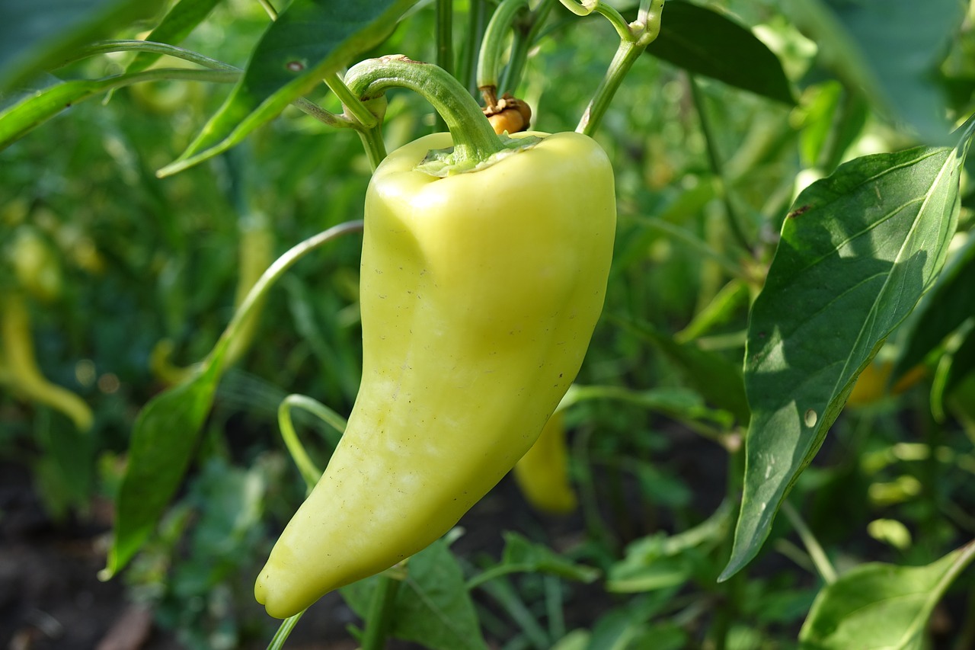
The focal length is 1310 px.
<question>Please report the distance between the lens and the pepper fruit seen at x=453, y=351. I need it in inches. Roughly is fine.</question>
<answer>11 inches</answer>
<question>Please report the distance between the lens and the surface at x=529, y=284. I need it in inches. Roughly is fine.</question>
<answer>11 inches</answer>
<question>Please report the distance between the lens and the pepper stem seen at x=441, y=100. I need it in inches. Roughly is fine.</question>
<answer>11 inches</answer>
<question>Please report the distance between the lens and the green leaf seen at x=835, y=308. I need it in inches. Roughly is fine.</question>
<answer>12 inches</answer>
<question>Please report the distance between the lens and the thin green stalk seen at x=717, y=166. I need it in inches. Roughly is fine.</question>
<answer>18 inches</answer>
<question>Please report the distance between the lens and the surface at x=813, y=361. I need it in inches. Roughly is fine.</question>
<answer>12 inches</answer>
